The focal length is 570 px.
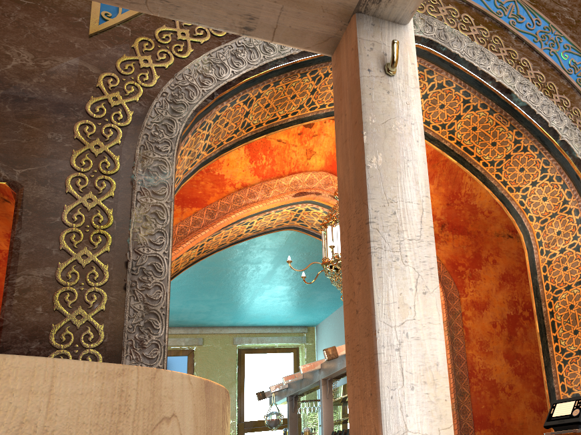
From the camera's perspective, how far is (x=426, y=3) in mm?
5152

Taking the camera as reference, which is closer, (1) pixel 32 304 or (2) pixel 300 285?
(1) pixel 32 304

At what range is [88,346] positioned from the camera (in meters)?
3.39

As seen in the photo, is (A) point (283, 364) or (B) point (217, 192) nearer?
(B) point (217, 192)

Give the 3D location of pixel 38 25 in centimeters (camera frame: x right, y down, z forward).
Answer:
(-147, -113, 409)

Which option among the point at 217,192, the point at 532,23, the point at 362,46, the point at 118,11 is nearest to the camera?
the point at 362,46

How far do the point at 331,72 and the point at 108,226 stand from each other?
2241 mm

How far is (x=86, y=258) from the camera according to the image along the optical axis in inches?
141

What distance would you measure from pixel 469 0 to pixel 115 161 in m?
3.45

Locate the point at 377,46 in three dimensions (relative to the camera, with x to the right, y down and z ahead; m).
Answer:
(0.28, -0.56, 1.92)

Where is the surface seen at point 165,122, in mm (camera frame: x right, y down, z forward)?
(-748, -580, 3943)

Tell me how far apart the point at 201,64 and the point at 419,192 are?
2.77 m

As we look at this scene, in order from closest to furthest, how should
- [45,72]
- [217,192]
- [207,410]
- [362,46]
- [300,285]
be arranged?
1. [207,410]
2. [362,46]
3. [45,72]
4. [217,192]
5. [300,285]

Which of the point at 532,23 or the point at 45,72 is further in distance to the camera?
the point at 532,23

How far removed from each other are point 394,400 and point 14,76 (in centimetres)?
330

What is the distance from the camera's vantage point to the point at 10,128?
12.4 feet

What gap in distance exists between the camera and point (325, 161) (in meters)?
7.74

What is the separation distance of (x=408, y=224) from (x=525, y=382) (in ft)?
22.6

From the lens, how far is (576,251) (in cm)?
500

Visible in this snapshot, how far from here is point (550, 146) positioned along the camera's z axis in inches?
198

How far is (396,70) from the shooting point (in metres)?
1.89

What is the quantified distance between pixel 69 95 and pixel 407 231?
9.48 feet

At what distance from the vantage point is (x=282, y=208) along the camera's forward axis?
7.82 m
